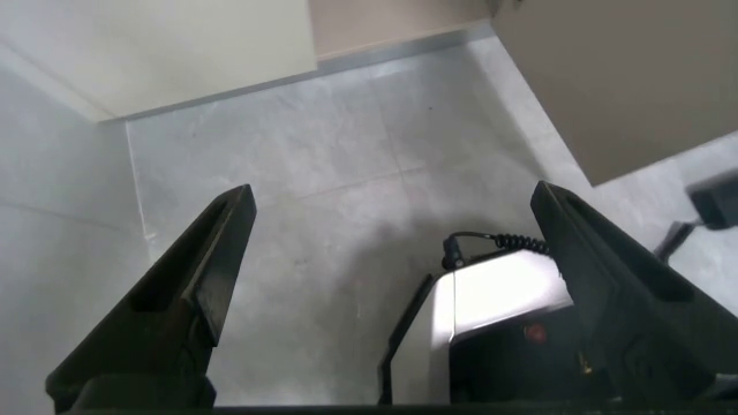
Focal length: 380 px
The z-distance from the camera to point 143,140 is 826 mm.
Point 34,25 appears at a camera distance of 476 mm.
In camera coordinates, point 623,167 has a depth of 656 mm.
